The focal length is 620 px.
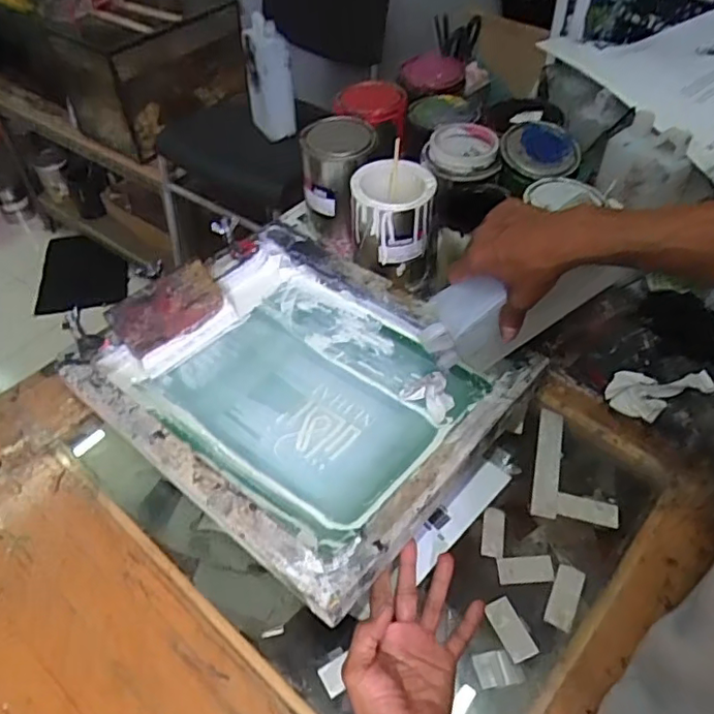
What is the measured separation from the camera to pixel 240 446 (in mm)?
678

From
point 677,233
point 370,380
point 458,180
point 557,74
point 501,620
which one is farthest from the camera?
point 557,74

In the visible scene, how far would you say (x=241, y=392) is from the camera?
730mm

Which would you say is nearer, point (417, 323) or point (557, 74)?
point (417, 323)

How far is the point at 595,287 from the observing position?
26.16 inches

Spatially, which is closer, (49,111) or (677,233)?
(677,233)

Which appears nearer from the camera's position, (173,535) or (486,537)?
(486,537)

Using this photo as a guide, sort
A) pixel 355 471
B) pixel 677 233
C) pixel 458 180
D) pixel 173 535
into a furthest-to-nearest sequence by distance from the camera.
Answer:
pixel 173 535, pixel 458 180, pixel 355 471, pixel 677 233

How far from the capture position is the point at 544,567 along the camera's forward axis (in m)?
0.620

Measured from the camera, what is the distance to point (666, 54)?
33.76 inches

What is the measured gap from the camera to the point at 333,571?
1.723 ft

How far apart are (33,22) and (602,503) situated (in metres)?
1.860

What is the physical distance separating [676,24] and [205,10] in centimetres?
118.1

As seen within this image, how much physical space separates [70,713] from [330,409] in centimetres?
37.1

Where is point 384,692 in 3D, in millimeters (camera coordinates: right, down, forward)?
(22, 268, 490)

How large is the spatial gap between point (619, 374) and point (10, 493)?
716 mm

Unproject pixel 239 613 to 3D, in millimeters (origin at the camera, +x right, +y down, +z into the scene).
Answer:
(-238, 517, 1245)

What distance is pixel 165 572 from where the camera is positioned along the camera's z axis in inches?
24.21

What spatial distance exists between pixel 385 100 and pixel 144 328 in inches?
20.03

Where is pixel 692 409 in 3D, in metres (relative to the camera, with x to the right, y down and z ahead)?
(0.408, 0.064, 0.748)

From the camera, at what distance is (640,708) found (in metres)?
0.346

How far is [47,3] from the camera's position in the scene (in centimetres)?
166.5

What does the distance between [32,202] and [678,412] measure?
2.209 meters
